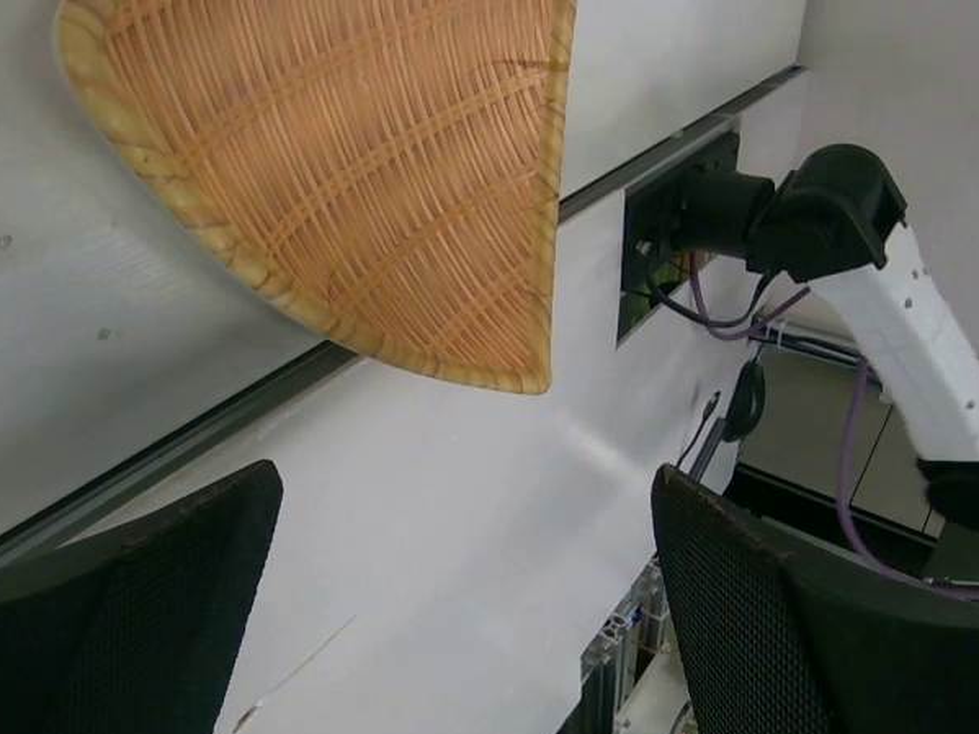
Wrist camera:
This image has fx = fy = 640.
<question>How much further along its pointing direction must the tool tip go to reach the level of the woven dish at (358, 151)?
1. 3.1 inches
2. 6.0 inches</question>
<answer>2.</answer>
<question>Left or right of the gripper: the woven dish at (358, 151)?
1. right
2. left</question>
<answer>2.</answer>
